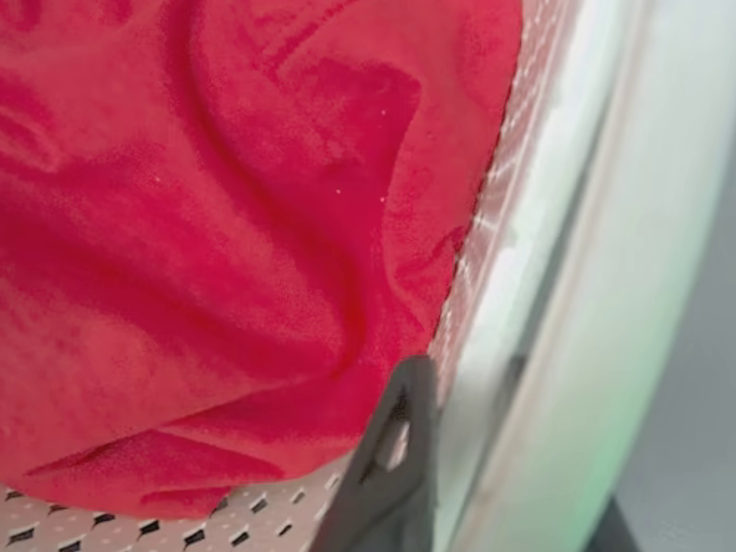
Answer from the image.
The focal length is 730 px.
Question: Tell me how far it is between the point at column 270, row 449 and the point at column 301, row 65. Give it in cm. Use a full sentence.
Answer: A straight line from the point at column 270, row 449 to the point at column 301, row 65 would be 10.3 cm long.

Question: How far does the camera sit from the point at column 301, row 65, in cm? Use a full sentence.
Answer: From where the picture was taken, the point at column 301, row 65 is about 20.1 cm away.

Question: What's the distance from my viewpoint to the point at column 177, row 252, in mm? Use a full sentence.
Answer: The point at column 177, row 252 sits 198 mm from the camera.

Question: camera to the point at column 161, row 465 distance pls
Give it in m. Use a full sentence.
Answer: The depth of the point at column 161, row 465 is 0.206 m.

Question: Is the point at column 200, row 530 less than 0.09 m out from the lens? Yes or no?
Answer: No

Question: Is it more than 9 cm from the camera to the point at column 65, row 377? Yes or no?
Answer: Yes

